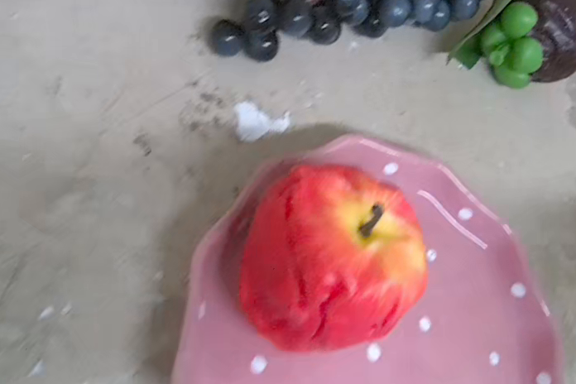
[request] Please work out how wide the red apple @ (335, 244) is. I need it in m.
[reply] 0.069 m
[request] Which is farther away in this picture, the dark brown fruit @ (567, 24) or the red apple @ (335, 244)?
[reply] The dark brown fruit
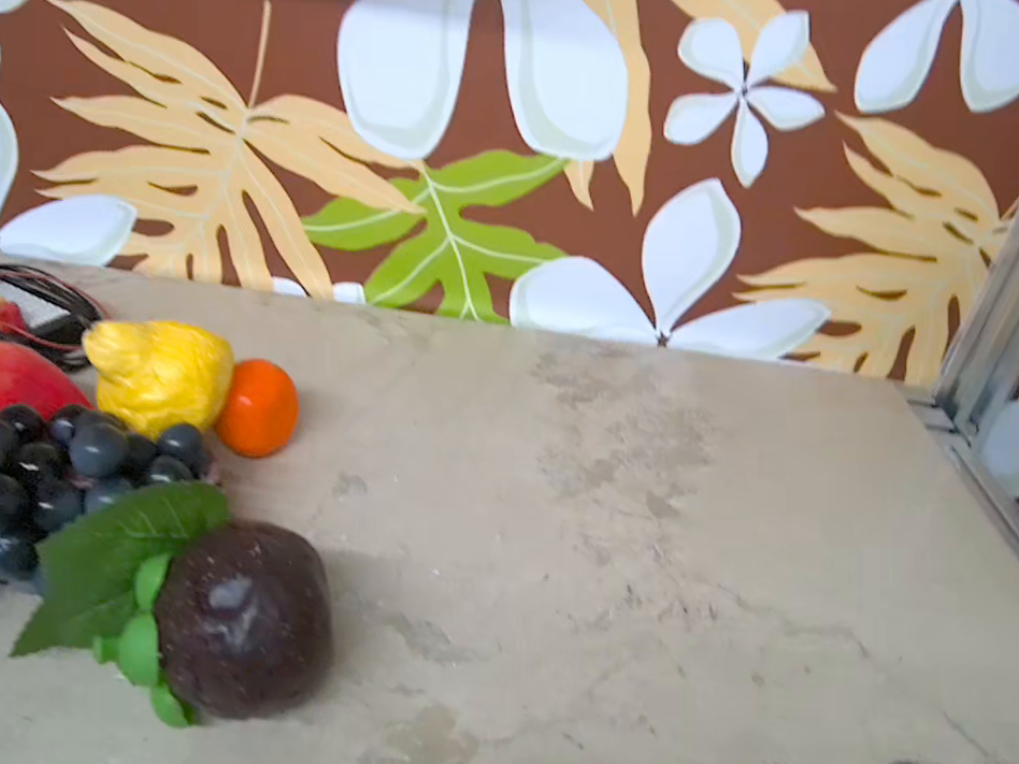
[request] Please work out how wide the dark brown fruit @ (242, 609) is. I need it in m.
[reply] 0.051 m
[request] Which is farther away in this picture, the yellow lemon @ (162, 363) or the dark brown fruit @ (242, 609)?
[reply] The yellow lemon
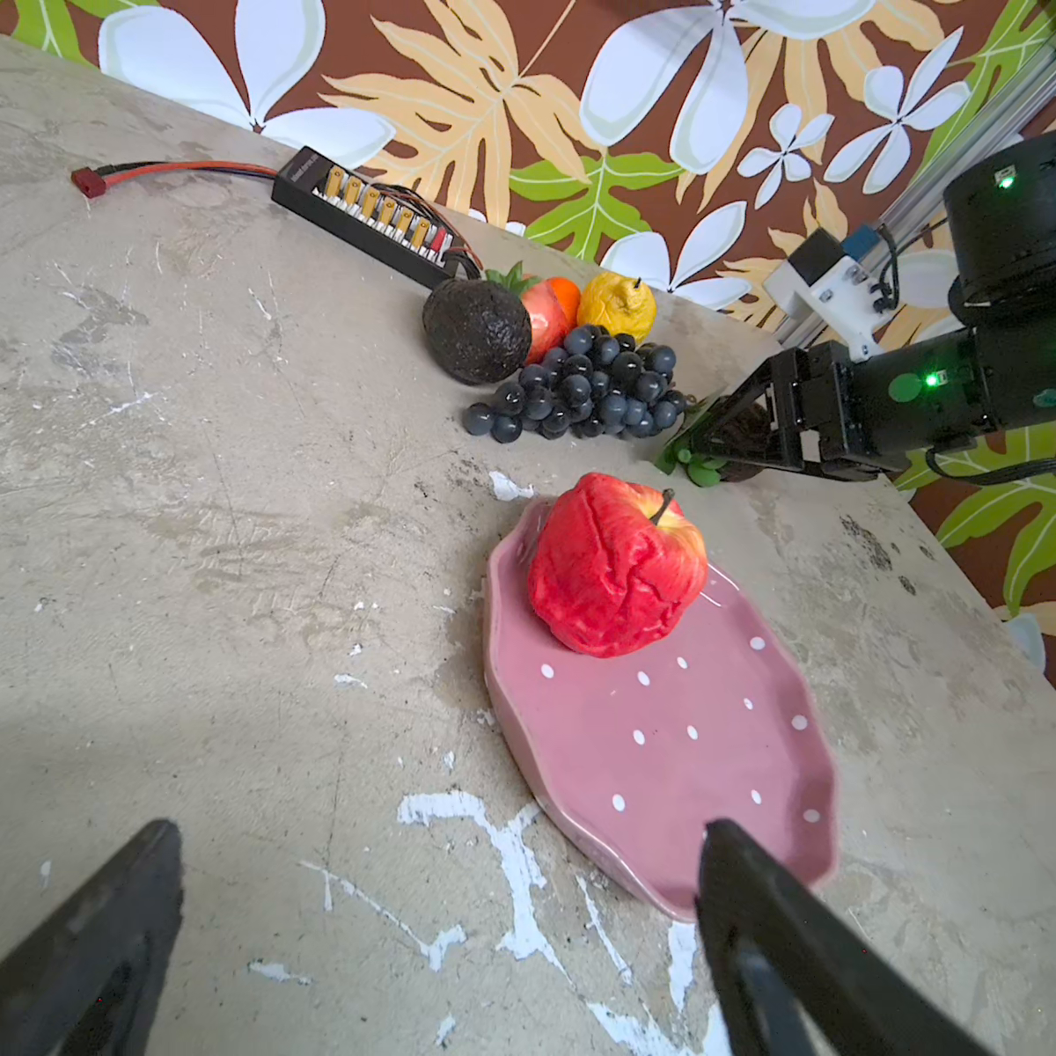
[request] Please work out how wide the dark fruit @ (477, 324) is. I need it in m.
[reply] 0.066 m
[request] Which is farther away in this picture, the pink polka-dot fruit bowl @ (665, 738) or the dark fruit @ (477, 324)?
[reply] The dark fruit
